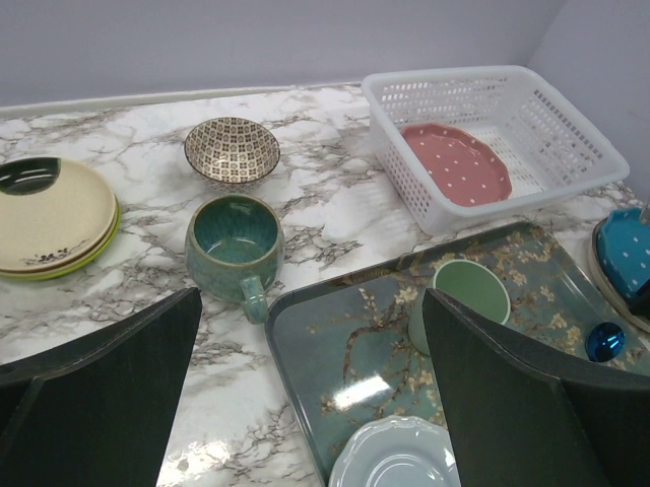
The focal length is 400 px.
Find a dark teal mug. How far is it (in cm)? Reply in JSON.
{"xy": [236, 237], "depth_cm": 47.5}
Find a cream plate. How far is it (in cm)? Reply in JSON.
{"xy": [57, 203], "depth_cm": 44.7}
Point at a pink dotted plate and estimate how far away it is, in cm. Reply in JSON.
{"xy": [470, 175], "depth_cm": 62.4}
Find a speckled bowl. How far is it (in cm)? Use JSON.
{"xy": [231, 151], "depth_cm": 54.6}
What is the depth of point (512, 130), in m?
0.727
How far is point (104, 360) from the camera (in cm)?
8.8
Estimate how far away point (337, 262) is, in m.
0.505
